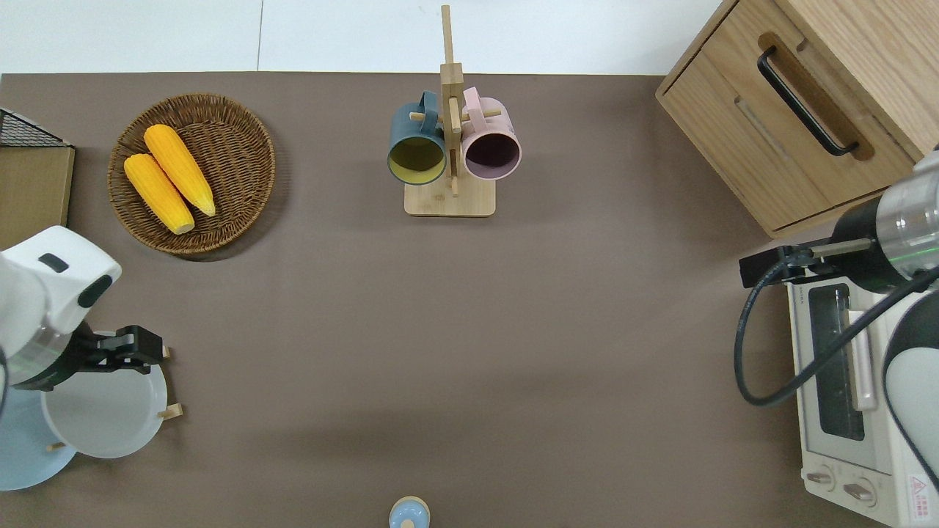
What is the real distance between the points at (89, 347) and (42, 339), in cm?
8.1
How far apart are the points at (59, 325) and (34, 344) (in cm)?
2.2
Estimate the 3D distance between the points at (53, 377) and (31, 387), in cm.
2.0
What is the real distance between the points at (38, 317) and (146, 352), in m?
0.136
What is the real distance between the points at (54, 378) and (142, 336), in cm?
7.7
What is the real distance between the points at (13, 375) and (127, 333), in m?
0.107
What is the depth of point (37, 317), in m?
0.368
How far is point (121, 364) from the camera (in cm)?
50.6
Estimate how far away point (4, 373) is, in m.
0.320
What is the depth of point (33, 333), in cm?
36.5
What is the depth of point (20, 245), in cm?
40.1
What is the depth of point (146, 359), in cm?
50.8
